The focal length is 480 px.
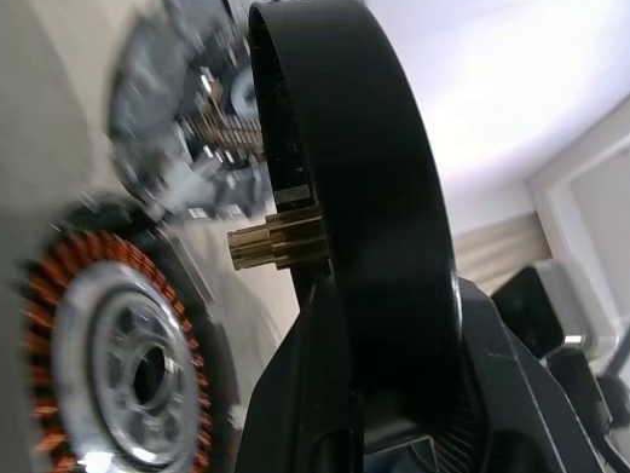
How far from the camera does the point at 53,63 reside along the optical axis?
172 millimetres

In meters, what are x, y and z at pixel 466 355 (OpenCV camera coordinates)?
(0.021, 0.017, 0.066)

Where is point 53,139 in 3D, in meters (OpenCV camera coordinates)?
(-0.087, -0.032, 0.161)

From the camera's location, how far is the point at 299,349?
0.068 metres

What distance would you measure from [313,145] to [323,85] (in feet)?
0.034

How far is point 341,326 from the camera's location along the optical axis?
0.237ft

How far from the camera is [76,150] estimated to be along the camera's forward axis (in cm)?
16.6

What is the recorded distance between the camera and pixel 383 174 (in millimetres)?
66

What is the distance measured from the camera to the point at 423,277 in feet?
0.211

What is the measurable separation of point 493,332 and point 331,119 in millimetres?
39

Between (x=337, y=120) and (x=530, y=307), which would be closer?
(x=337, y=120)

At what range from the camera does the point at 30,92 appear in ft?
0.525

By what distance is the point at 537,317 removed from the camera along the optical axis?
0.215m

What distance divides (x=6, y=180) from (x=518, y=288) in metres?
0.210

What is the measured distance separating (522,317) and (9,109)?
0.220 m

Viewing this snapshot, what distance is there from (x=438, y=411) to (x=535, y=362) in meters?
0.017

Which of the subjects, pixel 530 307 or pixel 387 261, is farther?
pixel 530 307

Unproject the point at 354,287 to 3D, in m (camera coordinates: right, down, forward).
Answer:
(0.006, 0.007, 0.065)

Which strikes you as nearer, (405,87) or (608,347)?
(405,87)

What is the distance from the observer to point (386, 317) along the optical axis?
0.212ft
